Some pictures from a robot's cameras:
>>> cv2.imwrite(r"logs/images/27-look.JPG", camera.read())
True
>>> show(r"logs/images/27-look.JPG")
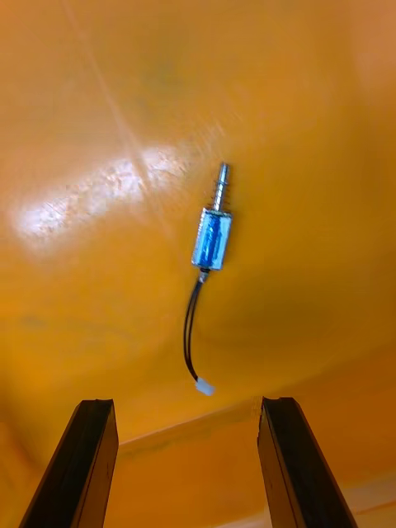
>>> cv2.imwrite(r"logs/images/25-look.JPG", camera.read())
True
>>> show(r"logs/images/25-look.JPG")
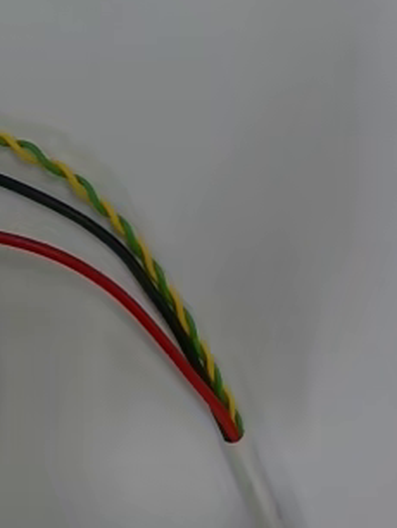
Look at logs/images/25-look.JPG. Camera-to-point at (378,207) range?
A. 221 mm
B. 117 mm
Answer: B
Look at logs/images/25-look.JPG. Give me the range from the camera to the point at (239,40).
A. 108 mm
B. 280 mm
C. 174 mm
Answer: A
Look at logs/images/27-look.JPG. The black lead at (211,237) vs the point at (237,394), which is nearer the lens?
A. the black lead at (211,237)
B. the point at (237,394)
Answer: A
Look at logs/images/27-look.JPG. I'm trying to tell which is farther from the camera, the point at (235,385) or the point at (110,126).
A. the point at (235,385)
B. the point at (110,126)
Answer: A
